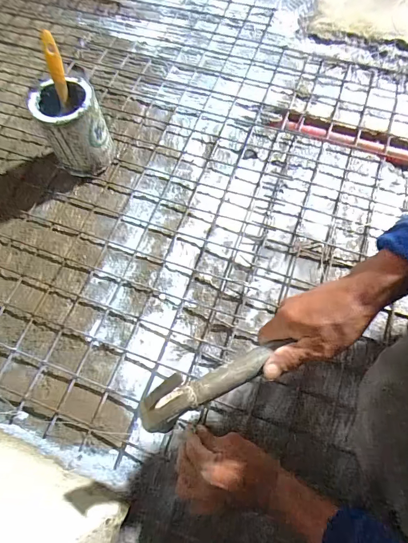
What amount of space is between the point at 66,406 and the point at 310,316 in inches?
14.87

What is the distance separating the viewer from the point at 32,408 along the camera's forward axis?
50.3cm

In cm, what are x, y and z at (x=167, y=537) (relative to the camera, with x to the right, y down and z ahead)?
(-4.6, 33.6, 43.9)

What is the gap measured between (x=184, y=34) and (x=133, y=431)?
0.83m

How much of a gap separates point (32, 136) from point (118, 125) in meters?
0.18

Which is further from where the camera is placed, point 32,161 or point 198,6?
point 198,6

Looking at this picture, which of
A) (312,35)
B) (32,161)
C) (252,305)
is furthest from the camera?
(312,35)

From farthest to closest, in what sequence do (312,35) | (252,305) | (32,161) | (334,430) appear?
(312,35), (32,161), (252,305), (334,430)

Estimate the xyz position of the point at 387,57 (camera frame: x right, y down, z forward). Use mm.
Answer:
(400, -467, 756)

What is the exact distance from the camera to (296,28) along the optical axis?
791 millimetres

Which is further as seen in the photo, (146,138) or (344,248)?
(146,138)

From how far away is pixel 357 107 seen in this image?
28.01 inches

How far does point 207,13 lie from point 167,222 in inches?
21.67

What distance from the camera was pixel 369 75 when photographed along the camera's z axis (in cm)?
74.2

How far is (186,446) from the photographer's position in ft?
1.42

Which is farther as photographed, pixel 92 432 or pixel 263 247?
pixel 263 247

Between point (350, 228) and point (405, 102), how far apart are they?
12.94 inches

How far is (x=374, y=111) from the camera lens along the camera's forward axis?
2.310 feet

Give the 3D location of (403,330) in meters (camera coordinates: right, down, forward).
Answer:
(0.307, 0.091, 0.535)

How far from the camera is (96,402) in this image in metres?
0.51

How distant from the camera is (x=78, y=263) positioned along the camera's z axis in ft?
1.94

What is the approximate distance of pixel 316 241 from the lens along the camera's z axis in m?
0.60

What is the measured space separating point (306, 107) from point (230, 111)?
0.16 m
